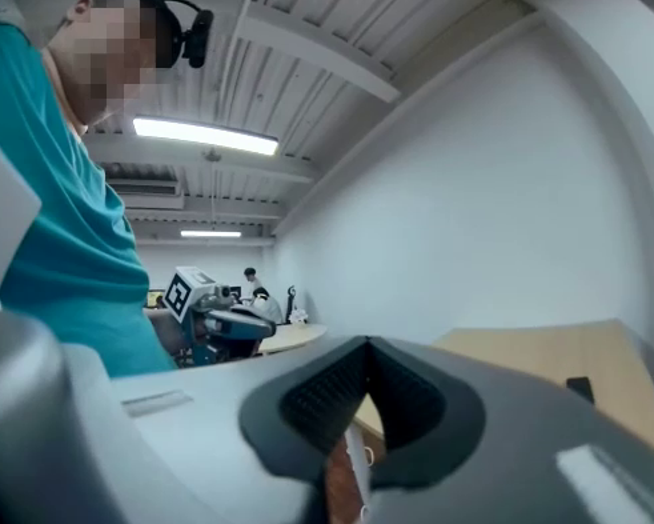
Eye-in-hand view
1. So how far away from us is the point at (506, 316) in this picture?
about 0.87 metres
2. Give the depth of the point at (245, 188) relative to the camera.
about 3.56 metres
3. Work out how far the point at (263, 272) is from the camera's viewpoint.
about 5.33 metres
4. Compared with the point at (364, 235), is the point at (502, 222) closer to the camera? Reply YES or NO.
YES
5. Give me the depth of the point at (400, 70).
about 1.25 metres
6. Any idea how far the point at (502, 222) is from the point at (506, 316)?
about 0.56 metres
